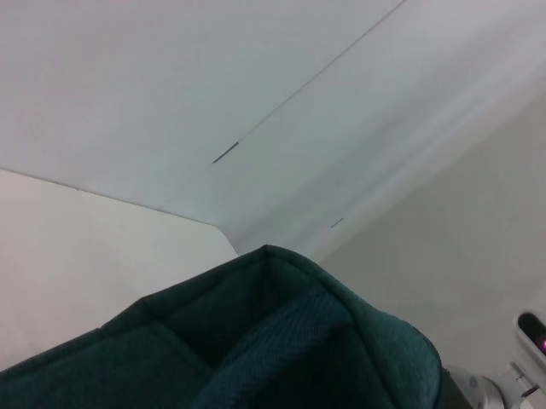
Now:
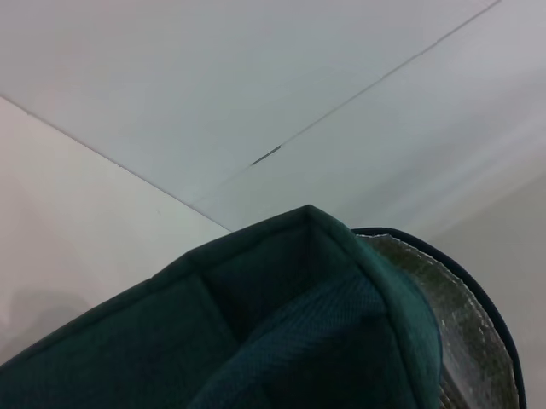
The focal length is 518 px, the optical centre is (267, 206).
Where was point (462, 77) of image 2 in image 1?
[411, 48]
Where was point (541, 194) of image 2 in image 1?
[513, 137]
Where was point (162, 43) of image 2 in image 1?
[97, 77]
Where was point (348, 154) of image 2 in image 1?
[309, 136]
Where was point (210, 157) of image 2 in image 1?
[169, 164]
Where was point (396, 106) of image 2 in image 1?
[348, 86]
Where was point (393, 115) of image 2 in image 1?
[348, 94]
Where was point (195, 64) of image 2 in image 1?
[135, 88]
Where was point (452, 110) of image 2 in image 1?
[407, 79]
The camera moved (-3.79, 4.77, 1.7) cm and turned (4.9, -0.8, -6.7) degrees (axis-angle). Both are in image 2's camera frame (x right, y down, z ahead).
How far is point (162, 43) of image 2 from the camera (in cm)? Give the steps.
In image 1: (97, 77)
Lens distortion: small
With the camera's turn undone = (97, 77) rotated by (-4.9, 0.8, 6.7) degrees = (121, 106)
Parallax in y = 106 - 43 = 63 px
Pixels from centre = 106 - 206 = -100 px
Depth = (focal length · move down - pixels from centre · move ahead) / parallax = (518 · 4.77 - (-100) · 1.7) / 63 = (2470.86 - (-170)) / 63 = 2640.86 / 63 = 41.9 cm
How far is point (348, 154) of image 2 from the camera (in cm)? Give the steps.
In image 1: (309, 136)
Lens distortion: small
With the camera's turn undone = (309, 136) rotated by (-4.9, 0.8, 6.7) degrees = (321, 186)
Parallax in y = 186 - 154 = 32 px
Pixels from centre = 186 - 206 = -20 px
Depth = (focal length · move down - pixels from centre · move ahead) / parallax = (518 · 4.77 - (-20) · 1.7) / 32 = (2470.86 - (-34)) / 32 = 2504.86 / 32 = 78.3 cm
